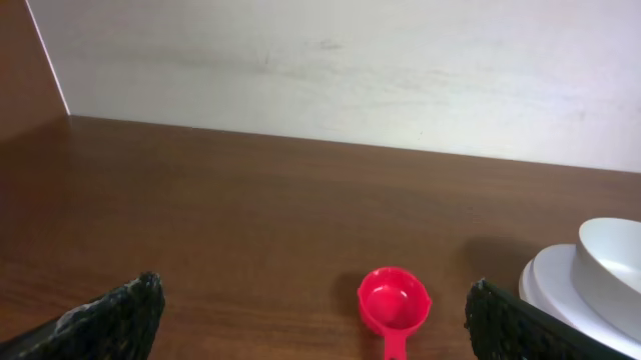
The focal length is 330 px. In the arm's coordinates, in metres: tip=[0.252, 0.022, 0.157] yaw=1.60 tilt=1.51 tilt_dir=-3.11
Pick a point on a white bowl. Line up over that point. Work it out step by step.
White bowl: at (608, 239)
Going straight down, the gripper lands: below the picture
Gap right in the picture ≈ 0.275 m
Gap up in the picture ≈ 0.170 m
Picture right, in the arm's axes = (cos(yaw), sin(yaw)) = (cos(1.60), sin(1.60)) = (-0.029, 1.000)
Picture up, in the arm's axes = (-sin(yaw), cos(yaw)) = (-1.000, -0.029)
Move = gap right · picture right + gap up · picture up = 0.275 · (-0.029, 1.000) + 0.170 · (-1.000, -0.029) = (-0.178, 0.270) m
New position = tip + move = (0.252, 0.022) + (-0.178, 0.270) = (0.074, 0.292) m
Length of the move = √((-0.178)² + 0.270²) = 0.323 m
Lined up already (within 0.02 m)? 0.323 ≥ 0.02, so no
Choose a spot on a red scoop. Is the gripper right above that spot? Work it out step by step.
Red scoop: at (395, 301)
Going straight down, the gripper lands: below the picture
Gap right in the picture ≈ 0.076 m
Gap up in the picture ≈ 0.135 m
Picture right, in the arm's axes = (cos(yaw), sin(yaw)) = (cos(1.60), sin(1.60)) = (-0.029, 1.000)
Picture up, in the arm's axes = (-sin(yaw), cos(yaw)) = (-1.000, -0.029)
Move = gap right · picture right + gap up · picture up = 0.076 · (-0.029, 1.000) + 0.135 · (-1.000, -0.029) = (-0.137, 0.072) m
New position = tip + move = (0.252, 0.022) + (-0.137, 0.072) = (0.115, 0.094) m
Length of the move = √((-0.137)² + 0.072²) = 0.155 m
Lined up (within 0.02 m)? 0.155 ≥ 0.02, so no
